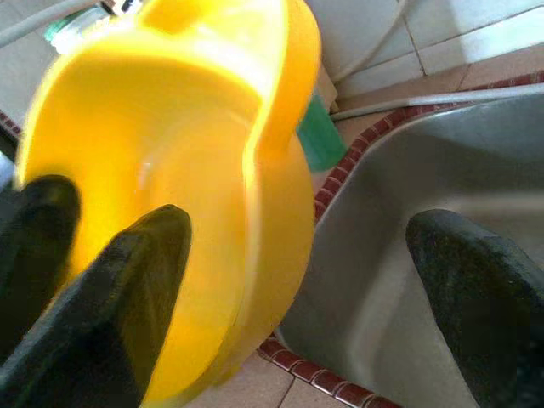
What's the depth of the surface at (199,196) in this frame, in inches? 5.7
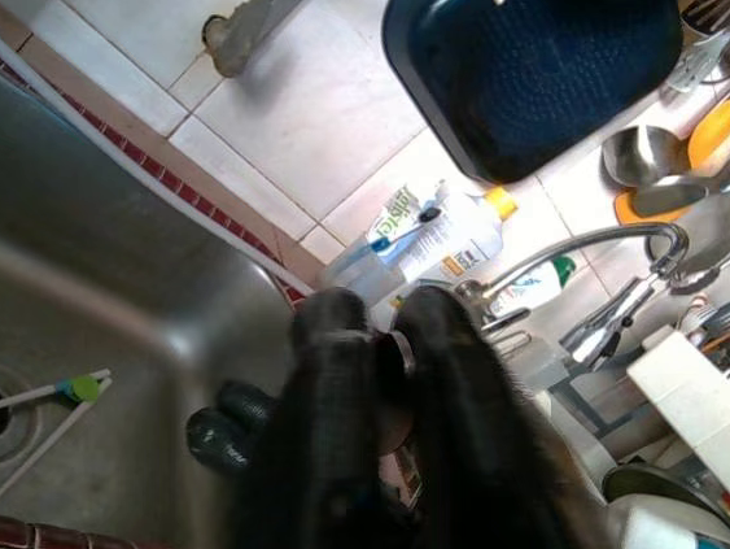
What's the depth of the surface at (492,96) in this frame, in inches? 20.8
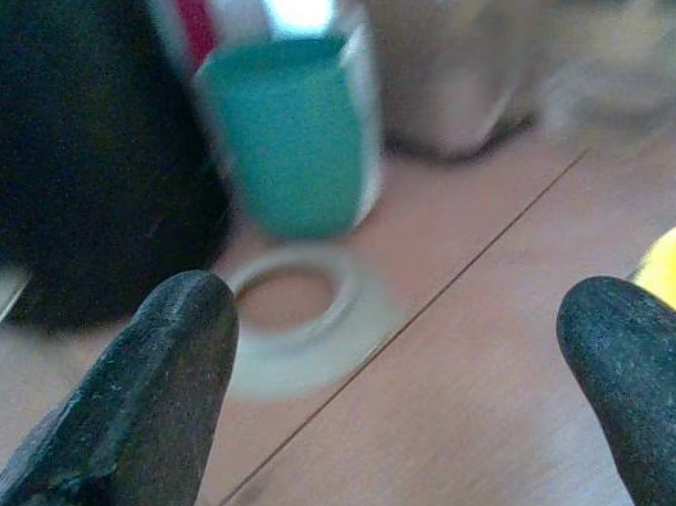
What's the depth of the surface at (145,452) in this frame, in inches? 2.5
